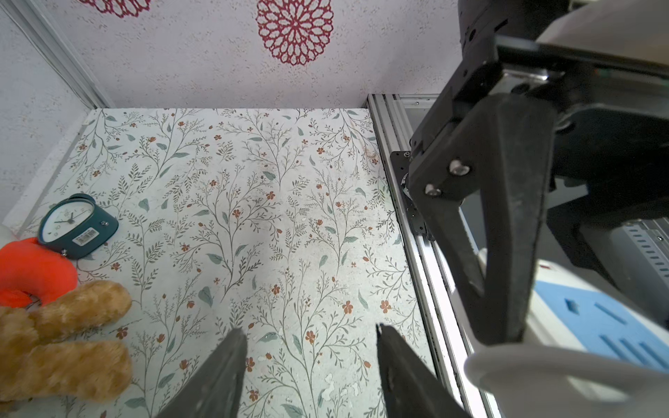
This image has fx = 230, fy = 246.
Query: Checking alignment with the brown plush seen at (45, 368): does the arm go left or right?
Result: left
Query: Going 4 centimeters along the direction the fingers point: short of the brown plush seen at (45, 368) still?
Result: yep
